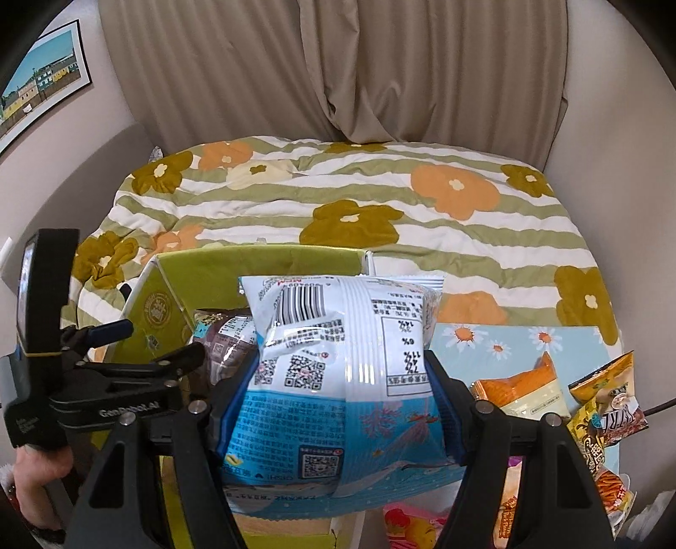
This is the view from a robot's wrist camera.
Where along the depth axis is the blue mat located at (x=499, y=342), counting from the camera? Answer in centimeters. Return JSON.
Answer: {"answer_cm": 29.2}
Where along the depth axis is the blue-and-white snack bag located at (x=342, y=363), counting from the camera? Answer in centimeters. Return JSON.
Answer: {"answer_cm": 8.3}
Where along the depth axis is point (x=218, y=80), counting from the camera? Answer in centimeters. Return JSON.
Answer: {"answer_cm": 83.5}
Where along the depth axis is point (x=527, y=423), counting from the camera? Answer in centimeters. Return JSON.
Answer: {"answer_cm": 6.2}
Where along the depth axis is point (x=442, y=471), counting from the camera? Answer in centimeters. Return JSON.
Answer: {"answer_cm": 7.3}
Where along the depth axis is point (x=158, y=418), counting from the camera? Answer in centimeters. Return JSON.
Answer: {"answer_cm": 6.4}
